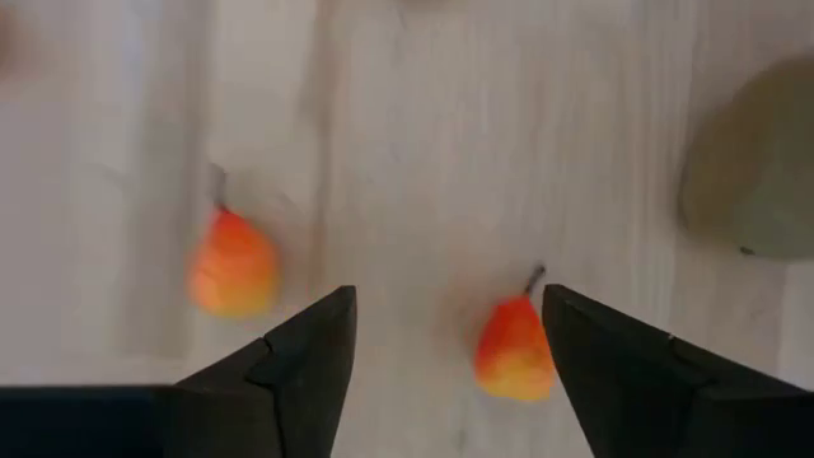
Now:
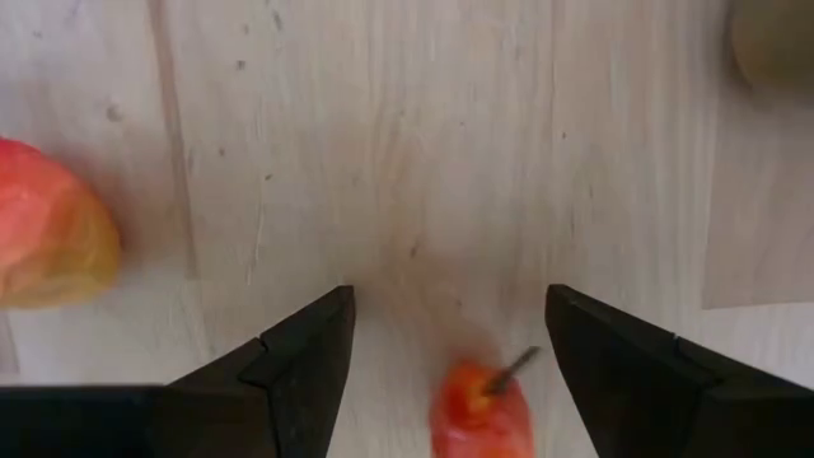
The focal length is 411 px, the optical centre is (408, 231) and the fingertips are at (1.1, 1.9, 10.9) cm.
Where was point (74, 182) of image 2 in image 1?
[265, 248]
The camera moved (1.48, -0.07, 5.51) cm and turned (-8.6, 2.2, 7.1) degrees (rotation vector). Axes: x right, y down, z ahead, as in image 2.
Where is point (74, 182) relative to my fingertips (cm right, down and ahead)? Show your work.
Match in image 1: (265, 248)
Lens distortion: small
Corrected for the turn = (265, 248) rotated by (8.6, -2.2, -7.1) degrees = (246, 205)
Parallax in x = 246 - 74 = 172 px
Pixels from centre = 246 - 408 = -162 px
Depth = (focal length × move right - pixels from centre × move ahead) / parallax = (411 × 1.48 - (-162) × 5.51) / 172 = (608.28 - (-892.62)) / 172 = 1500.9 / 172 = 8.7 cm
Right of the camera = (x - centre x) × depth / focal length = (74 - 408) × 8.7 / 411 = -7.1 cm
Down from the camera = (y - centre y) × depth / focal length = (182 - 231) × 8.7 / 411 = -1.0 cm
From the fingertips = (right, down, depth) - fingertips = (-7.1, -1.0, 8.7) - (1.1, 1.9, 10.9) = (-8.2, -2.9, -2.2) cm
Is that point where the fingertips would close? no
